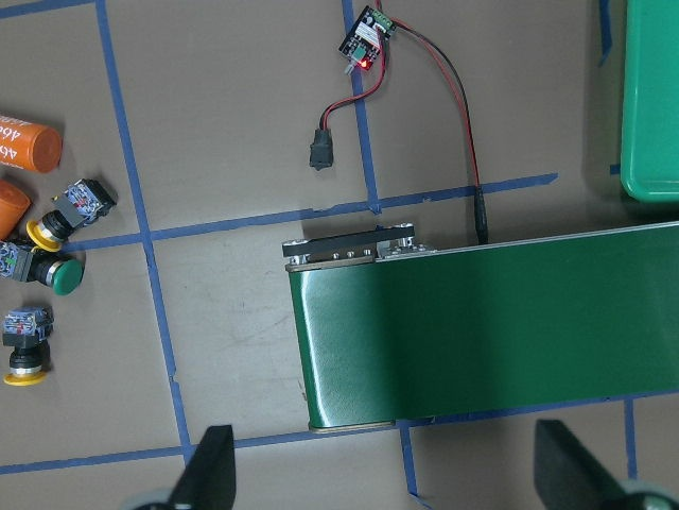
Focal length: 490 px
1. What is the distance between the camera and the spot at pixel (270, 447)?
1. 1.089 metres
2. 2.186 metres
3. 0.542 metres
3
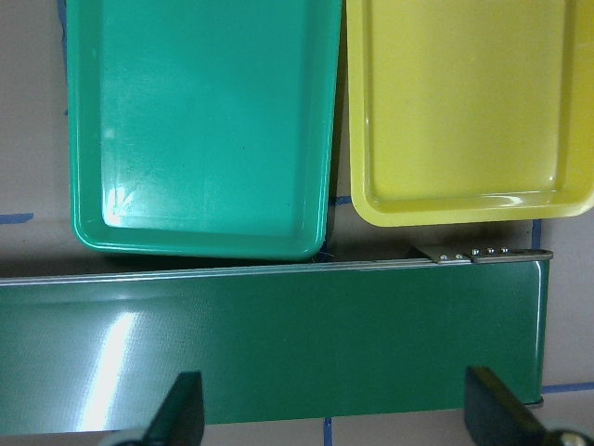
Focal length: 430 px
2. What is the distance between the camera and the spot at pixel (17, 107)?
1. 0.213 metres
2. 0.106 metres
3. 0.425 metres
3
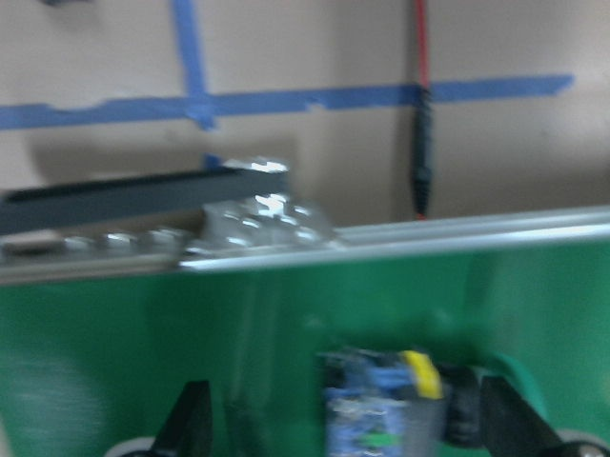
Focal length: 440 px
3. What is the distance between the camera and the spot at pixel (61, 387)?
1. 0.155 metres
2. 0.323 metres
1
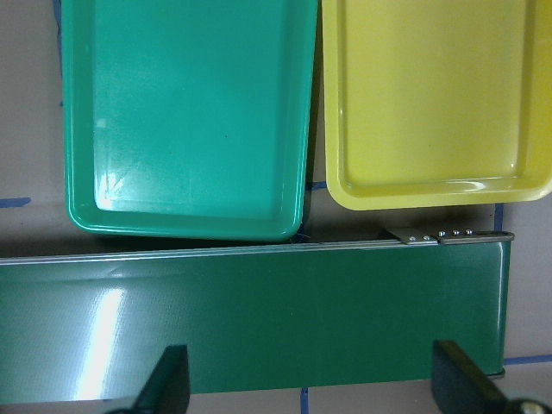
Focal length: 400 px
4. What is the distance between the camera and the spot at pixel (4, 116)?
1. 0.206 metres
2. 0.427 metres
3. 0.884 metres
2
